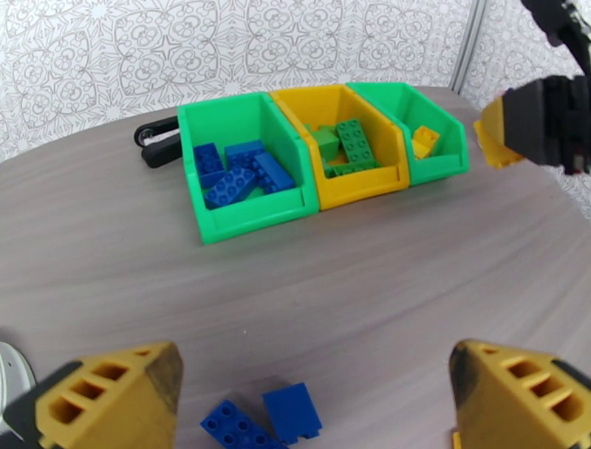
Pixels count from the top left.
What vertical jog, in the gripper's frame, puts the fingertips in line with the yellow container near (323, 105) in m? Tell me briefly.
It's 0.028 m up.
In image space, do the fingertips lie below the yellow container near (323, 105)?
Yes.
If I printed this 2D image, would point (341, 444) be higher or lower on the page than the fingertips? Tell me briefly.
Point (341, 444) is lower in the 2D image.
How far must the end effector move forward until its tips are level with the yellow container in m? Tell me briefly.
I'd say 0.394 m.
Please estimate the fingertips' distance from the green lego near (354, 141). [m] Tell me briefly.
0.337 m away.
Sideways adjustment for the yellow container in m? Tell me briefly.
0.019 m to the right or so.
